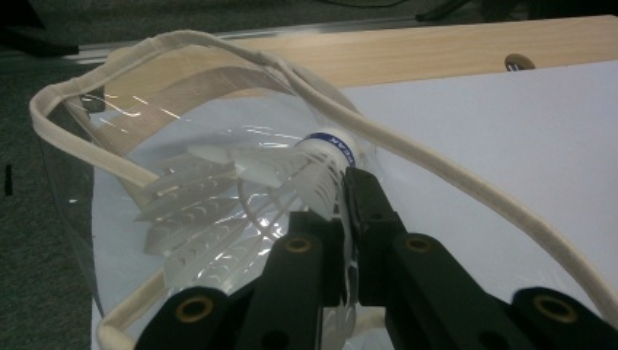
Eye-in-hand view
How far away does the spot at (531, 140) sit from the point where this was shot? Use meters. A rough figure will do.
~0.38 meters.
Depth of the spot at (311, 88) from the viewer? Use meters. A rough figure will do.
~0.15 meters.
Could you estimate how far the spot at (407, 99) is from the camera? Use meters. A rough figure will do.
~0.38 meters.
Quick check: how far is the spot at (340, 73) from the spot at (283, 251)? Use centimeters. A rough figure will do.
~36 centimeters.
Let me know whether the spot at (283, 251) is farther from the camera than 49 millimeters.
Yes.
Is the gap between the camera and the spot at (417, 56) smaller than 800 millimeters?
Yes.
